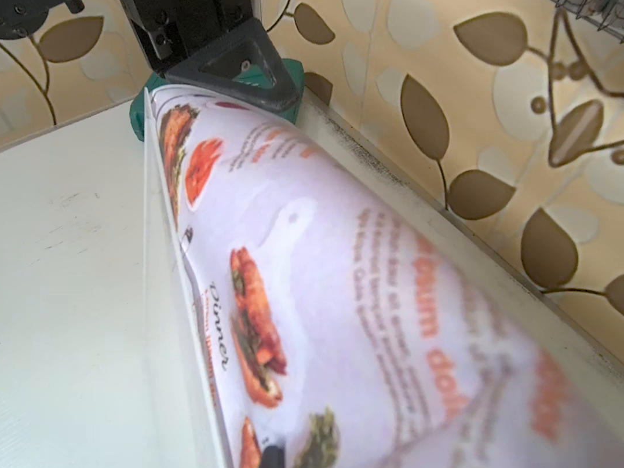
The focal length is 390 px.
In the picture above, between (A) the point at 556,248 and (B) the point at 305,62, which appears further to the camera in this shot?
(B) the point at 305,62

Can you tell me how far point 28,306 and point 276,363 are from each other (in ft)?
1.548

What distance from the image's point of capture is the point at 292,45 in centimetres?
70.1

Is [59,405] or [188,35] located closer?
[188,35]

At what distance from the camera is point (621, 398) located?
17.13 inches

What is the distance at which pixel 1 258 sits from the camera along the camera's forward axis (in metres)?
0.468

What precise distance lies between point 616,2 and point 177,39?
0.224 m

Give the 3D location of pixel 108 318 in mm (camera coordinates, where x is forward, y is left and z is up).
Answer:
(436, 240, -92)

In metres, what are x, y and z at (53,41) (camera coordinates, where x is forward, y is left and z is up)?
(0.606, 0.422, 0.290)

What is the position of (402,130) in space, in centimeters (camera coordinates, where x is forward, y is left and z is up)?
(57.6, -12.7, 13.7)

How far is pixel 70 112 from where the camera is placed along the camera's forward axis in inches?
26.88

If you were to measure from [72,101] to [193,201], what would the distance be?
0.691 m

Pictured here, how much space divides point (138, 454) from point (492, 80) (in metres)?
0.519

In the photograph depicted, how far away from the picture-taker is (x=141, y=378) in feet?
1.317

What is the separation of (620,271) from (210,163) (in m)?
0.479

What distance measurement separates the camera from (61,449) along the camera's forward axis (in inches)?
14.06

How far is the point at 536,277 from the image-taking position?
523mm

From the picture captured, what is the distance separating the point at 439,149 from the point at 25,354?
1.825 ft

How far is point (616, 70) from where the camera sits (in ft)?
1.205

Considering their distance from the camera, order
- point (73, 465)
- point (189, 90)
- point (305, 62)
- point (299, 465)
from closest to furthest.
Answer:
point (299, 465)
point (189, 90)
point (73, 465)
point (305, 62)

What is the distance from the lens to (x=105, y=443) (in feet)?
1.192

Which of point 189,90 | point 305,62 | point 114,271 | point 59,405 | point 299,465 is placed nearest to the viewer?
point 299,465

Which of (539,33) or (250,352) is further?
(539,33)
